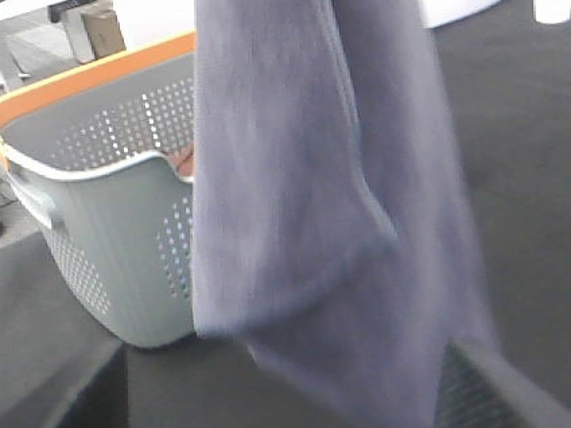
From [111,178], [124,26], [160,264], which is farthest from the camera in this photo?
[124,26]

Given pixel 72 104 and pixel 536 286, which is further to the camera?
pixel 72 104

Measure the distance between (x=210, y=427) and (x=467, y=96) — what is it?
2.059 feet

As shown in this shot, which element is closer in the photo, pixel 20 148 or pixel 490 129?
pixel 20 148

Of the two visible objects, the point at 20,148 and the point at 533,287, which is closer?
the point at 533,287

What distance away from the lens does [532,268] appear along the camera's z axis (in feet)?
2.04

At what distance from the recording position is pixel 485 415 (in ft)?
0.33

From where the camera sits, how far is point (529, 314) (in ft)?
1.88

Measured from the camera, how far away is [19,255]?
0.77 meters

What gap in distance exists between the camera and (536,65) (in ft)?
3.31

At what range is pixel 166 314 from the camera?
0.59 metres

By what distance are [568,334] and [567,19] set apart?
77.4 centimetres

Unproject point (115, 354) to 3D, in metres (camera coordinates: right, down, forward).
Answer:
(-0.028, 0.023, 0.112)

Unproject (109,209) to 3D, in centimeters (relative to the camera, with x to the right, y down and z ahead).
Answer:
(-13.5, -0.4, 51.9)

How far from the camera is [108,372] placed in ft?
0.36

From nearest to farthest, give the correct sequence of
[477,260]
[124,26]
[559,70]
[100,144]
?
[477,260]
[100,144]
[124,26]
[559,70]

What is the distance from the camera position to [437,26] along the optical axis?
121.9cm

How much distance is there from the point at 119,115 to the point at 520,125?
49.3 cm

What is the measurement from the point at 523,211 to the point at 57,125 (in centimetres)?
49.3

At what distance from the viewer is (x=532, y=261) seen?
62.9cm

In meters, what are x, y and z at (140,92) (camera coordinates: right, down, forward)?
(-0.162, -0.137, 0.754)

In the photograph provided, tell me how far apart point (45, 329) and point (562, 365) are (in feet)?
1.52

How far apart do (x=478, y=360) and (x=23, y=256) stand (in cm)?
73.8
